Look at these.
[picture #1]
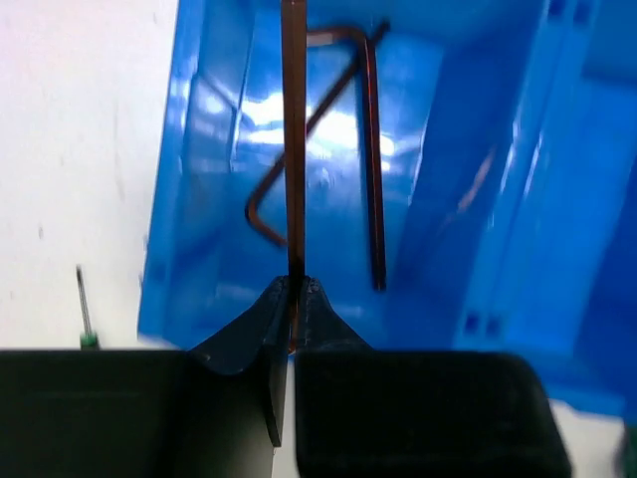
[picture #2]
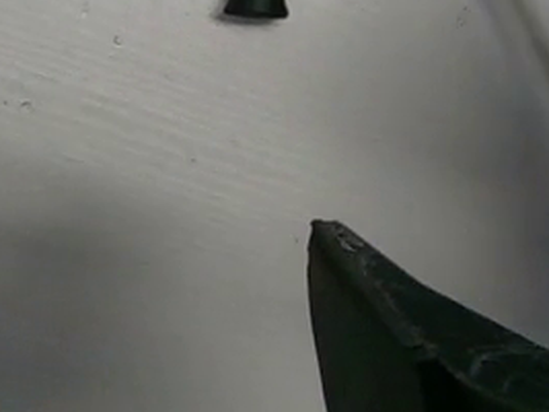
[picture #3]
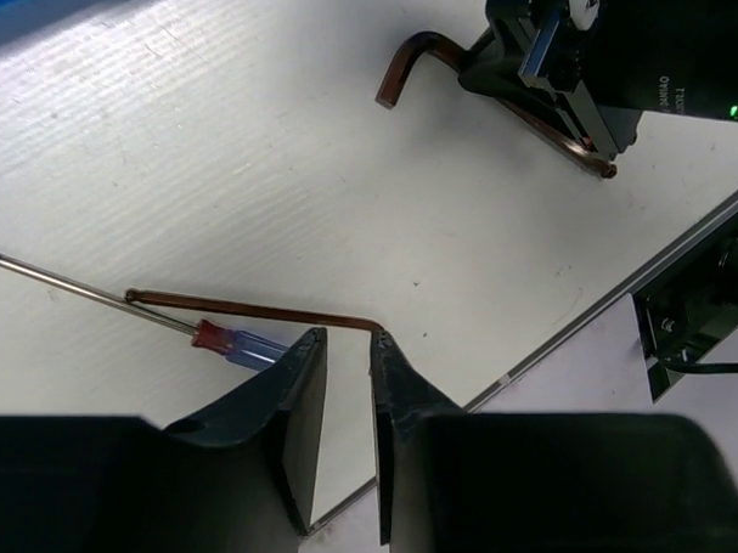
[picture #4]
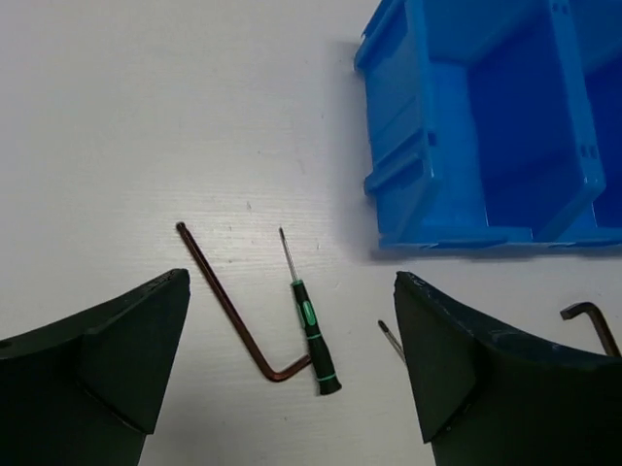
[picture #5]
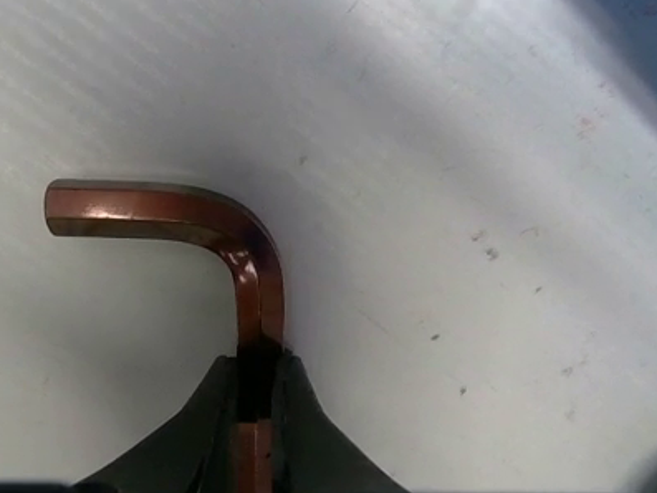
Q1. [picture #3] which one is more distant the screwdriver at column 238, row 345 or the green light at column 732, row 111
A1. screwdriver

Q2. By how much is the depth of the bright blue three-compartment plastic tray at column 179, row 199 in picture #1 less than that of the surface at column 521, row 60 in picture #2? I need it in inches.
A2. 4.6

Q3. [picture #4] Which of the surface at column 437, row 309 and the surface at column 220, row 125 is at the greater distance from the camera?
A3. surface at column 220, row 125

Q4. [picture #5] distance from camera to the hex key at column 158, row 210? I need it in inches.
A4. 4.9

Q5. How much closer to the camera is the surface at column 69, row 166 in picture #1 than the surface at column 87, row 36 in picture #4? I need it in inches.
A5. 2.9

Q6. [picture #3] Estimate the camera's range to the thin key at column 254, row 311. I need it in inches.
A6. 9.9

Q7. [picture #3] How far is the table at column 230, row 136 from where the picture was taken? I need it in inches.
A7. 9.0

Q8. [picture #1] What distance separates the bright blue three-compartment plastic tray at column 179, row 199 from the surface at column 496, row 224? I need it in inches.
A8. 5.3

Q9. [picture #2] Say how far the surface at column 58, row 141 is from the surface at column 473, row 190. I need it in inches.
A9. 5.6

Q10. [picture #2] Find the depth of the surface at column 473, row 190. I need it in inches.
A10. 11.3

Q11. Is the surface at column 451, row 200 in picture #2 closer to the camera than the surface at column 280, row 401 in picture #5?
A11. no

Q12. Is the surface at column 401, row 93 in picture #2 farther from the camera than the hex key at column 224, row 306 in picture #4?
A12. no

